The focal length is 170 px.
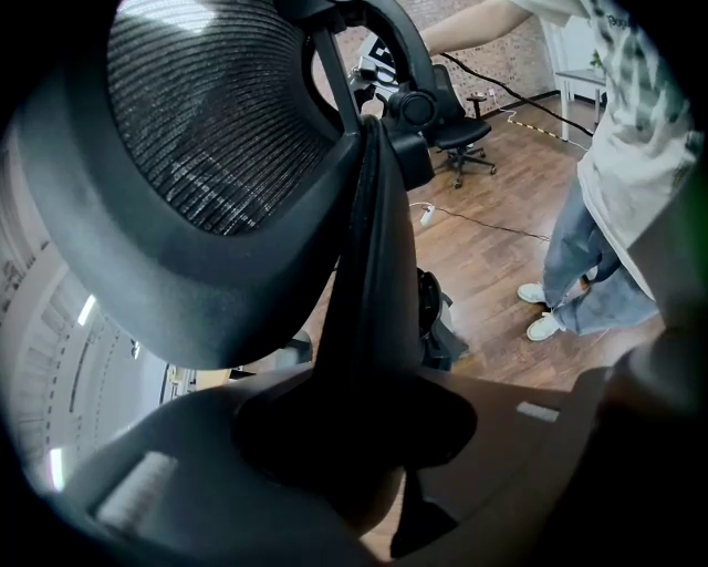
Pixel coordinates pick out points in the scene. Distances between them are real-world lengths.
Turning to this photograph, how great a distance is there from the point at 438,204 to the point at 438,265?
2.203ft

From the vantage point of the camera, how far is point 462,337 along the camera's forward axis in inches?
32.87

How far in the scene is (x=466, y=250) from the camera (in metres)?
1.048

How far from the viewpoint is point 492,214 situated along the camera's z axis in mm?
1020

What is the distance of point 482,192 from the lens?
1.143 metres

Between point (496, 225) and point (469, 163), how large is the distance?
95.1 cm

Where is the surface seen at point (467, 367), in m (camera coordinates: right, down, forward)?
(0.616, 0.476, 0.747)

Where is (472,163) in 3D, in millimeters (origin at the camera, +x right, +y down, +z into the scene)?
(1258, -1238, 1334)

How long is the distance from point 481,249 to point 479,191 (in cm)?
65.0

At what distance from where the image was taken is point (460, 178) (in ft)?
4.277

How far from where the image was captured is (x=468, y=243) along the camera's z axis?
1.061 meters

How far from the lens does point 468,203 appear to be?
119.3cm

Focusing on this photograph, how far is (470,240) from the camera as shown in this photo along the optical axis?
1.057 meters

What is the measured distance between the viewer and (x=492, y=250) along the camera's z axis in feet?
3.044

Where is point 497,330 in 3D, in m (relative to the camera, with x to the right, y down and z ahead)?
(0.788, 0.280, 0.734)
